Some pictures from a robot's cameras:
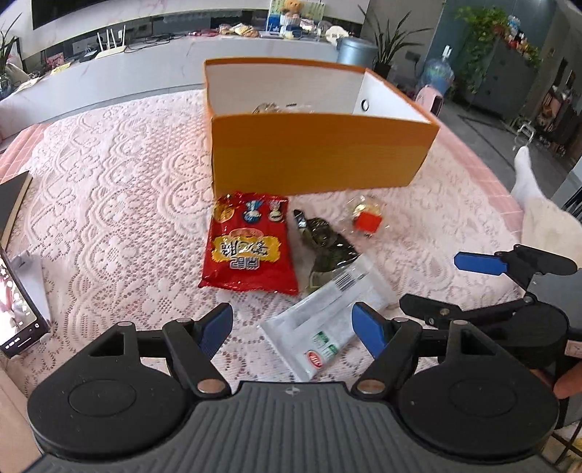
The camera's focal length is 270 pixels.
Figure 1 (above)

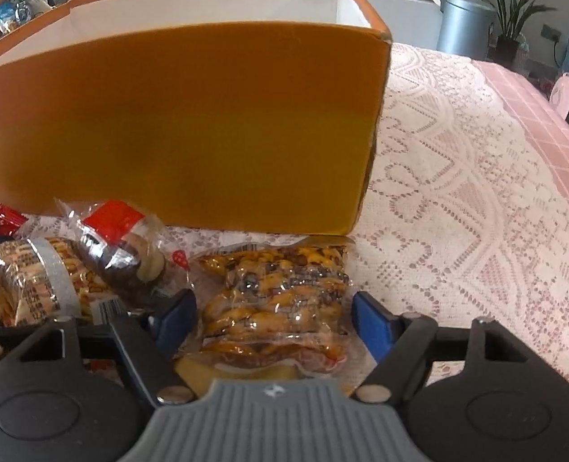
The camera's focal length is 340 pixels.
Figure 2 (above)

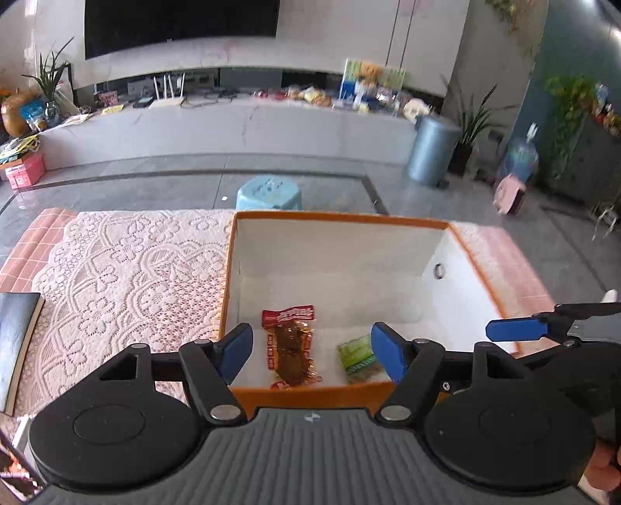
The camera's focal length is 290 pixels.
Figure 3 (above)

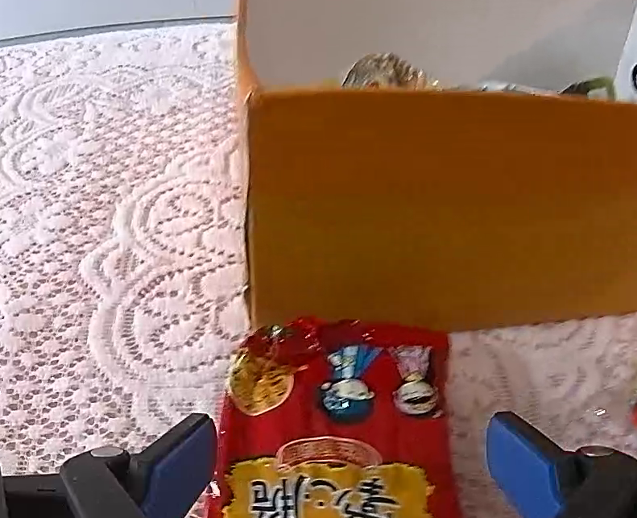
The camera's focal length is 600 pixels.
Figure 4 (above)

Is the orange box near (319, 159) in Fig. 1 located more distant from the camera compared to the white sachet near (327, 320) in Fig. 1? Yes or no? yes
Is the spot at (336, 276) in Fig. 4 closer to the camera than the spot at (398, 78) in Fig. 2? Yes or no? yes
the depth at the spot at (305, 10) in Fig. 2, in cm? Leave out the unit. 26.1
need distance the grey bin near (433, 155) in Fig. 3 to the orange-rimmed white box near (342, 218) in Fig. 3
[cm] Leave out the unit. 139.7
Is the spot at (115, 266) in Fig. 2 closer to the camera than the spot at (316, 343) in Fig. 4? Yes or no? yes
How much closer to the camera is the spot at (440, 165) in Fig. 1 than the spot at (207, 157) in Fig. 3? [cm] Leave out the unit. 103.9
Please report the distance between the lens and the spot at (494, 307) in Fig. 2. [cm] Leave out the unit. 15.8
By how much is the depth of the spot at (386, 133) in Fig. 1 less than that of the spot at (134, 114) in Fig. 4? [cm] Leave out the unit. 9.2
